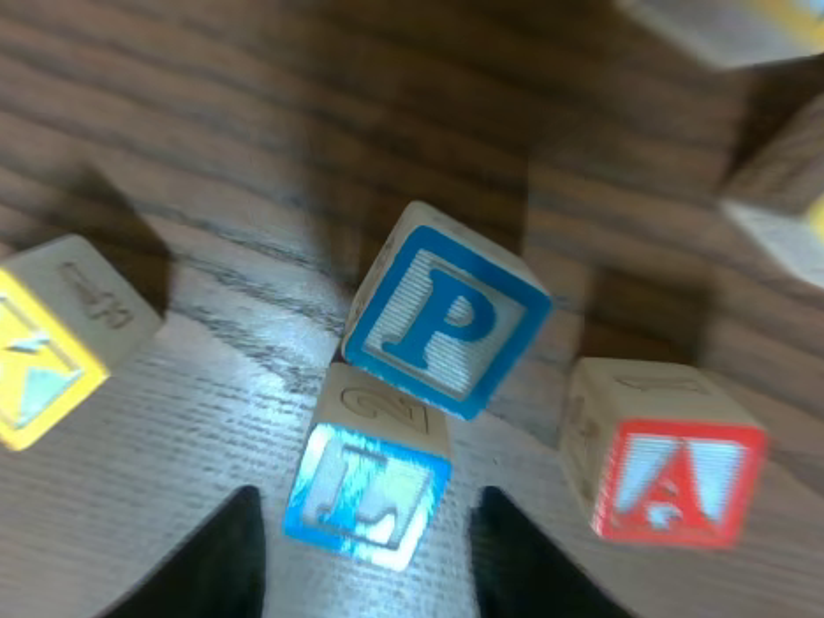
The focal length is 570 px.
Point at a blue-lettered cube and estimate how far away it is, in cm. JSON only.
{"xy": [372, 472], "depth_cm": 11.6}
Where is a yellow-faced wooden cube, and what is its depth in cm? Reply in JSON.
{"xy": [736, 34], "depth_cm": 9.8}
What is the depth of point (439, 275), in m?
0.102
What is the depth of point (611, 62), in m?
0.117
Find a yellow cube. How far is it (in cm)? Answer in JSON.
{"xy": [823, 196], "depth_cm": 9.7}
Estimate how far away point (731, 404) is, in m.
0.119
